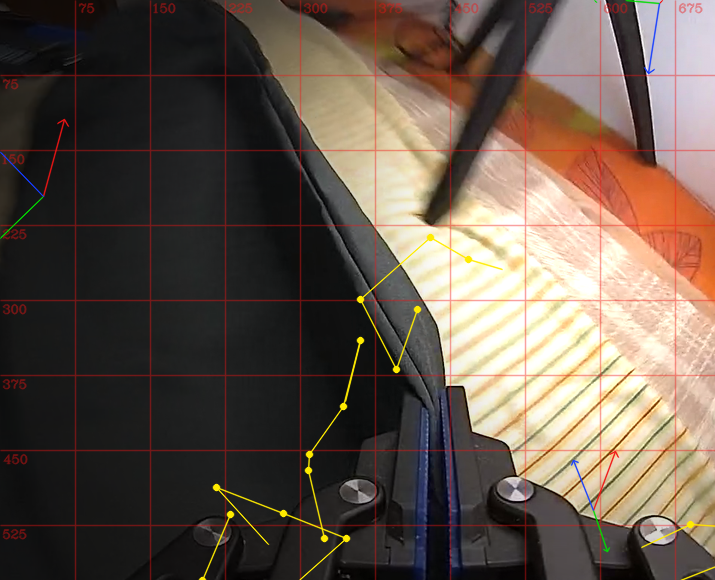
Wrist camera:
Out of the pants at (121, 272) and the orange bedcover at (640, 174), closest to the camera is the pants.
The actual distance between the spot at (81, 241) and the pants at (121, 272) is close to 5 centimeters.
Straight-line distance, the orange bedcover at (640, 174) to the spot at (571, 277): 12 centimeters.
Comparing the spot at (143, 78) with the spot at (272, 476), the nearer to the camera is the spot at (272, 476).
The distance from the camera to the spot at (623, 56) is 21 centimeters.
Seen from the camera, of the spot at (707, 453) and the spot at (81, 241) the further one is the spot at (81, 241).
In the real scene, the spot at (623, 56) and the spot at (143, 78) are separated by 34 centimeters, point to point.
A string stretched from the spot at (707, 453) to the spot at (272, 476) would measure 19 centimeters.
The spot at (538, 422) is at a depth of 18 centimeters.
